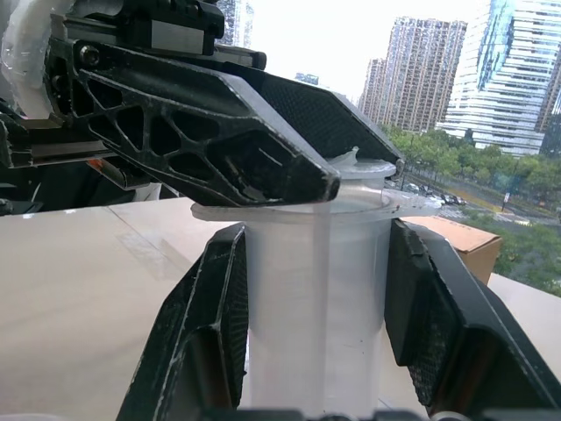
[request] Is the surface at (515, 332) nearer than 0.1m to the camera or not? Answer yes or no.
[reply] Yes.
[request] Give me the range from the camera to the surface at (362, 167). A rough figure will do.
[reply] About 0.08m.
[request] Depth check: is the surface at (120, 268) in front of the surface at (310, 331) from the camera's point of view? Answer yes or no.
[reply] No.
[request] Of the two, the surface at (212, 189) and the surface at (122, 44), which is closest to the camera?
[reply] The surface at (212, 189).
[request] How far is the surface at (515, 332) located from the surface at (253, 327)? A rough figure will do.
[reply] About 0.06m.
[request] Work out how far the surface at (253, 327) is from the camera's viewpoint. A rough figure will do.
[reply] About 0.09m.
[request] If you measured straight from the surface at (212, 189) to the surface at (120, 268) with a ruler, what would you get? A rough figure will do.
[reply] About 0.38m.
